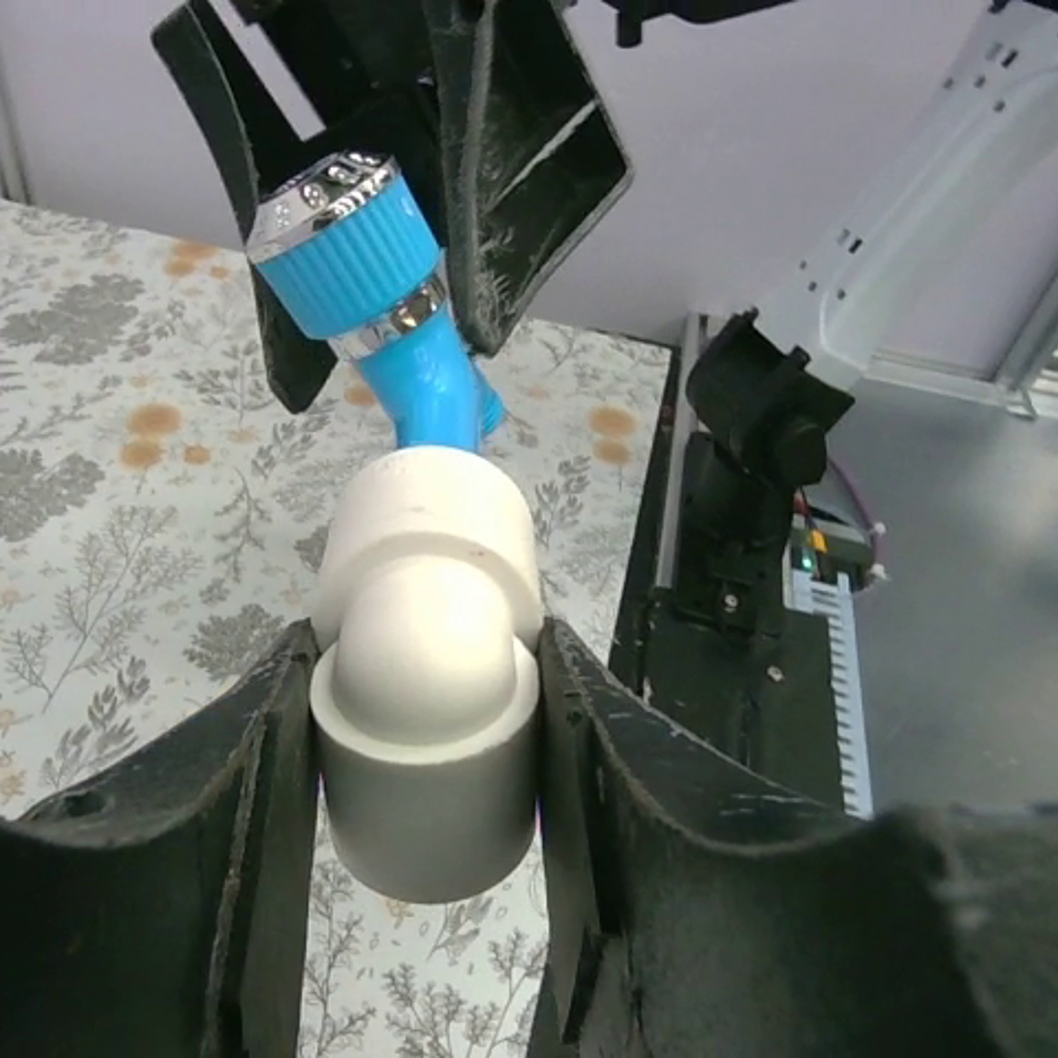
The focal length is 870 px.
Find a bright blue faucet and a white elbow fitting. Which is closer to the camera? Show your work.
Bright blue faucet: at (347, 252), depth ≈ 18.2 cm
White elbow fitting: at (428, 616), depth ≈ 12.0 cm
Comparison: 12.0 < 18.2
Answer: white elbow fitting
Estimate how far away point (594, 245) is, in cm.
81.7
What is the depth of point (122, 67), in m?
0.81
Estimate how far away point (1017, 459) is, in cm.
70.7
